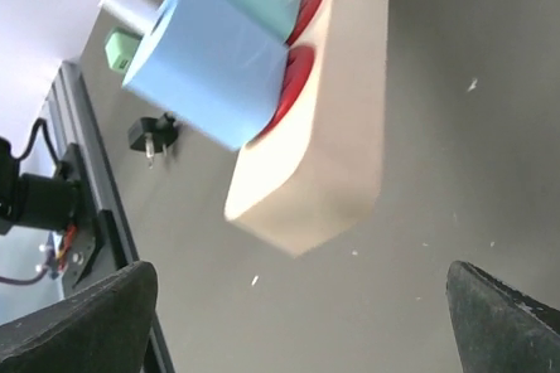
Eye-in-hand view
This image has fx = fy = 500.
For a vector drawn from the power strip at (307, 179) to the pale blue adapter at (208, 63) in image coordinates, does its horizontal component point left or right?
left

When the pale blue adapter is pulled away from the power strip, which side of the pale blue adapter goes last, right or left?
right

